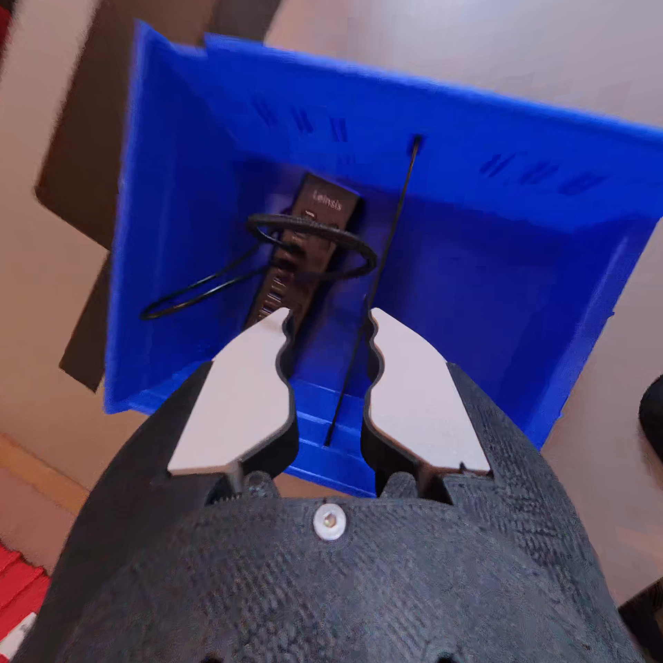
Q1. Need the farther of point (537, 597) and point (435, 77) from the camera.
A1. Point (435, 77)

Q2. Which of point (124, 135) and point (472, 628) is at the greater distance from the camera?
A2. Point (124, 135)

Q3. Give the 3D distance separating point (589, 537) and point (68, 200). [inches] A rough figure will do. Write numbers in words.
A3. Twenty-three inches

Q4. How far apart, point to point, are point (515, 314) and point (124, 135) (inches)? A rough figure will do. Write numbers in words.
A4. Fifteen inches

Q5. Check whether the distance from the camera to point (515, 314) is below 15 inches. True or false?
A5. True

Q6. What's the range from the camera to point (589, 537) (inches)? A rough figure will do. Write numbers in words.
A6. Ten inches

